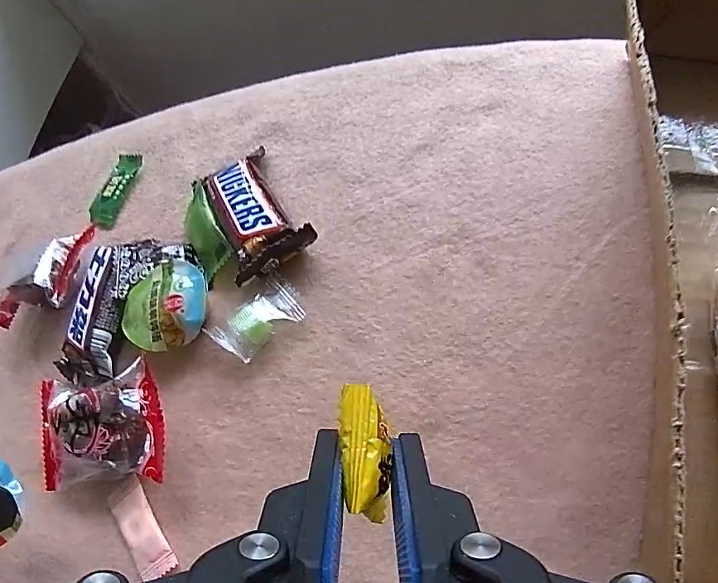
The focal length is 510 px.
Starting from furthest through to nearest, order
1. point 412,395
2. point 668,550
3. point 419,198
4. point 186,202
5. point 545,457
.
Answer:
1. point 186,202
2. point 419,198
3. point 412,395
4. point 545,457
5. point 668,550

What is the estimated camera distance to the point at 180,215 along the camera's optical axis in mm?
255

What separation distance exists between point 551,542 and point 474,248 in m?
0.115

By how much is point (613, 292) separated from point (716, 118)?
0.348 feet

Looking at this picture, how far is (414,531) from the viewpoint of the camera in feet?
0.276

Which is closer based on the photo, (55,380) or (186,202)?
(55,380)

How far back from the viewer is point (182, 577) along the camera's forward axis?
73mm

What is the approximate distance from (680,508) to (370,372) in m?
0.125

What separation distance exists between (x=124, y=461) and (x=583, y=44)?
0.297m

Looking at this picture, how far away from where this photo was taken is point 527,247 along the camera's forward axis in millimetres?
194

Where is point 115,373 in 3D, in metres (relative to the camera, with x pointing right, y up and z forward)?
(-0.121, -0.040, 0.231)

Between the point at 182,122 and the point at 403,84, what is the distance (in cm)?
13.6

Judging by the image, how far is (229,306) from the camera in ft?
0.732

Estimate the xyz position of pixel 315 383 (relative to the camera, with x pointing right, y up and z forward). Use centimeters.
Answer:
(-1.7, -3.6, 19.8)

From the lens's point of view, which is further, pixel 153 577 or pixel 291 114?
pixel 291 114

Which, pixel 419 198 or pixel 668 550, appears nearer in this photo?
pixel 668 550

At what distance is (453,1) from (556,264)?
2.008 ft

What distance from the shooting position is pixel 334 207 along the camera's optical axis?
0.228 metres

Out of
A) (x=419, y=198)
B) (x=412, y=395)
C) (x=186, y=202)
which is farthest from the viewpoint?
(x=186, y=202)

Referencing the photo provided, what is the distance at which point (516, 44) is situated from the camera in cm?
23.9

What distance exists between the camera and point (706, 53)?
7.55 inches

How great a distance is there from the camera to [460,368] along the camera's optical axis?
0.183 meters

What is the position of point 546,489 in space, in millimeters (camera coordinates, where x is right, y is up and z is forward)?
(64, -67, 157)
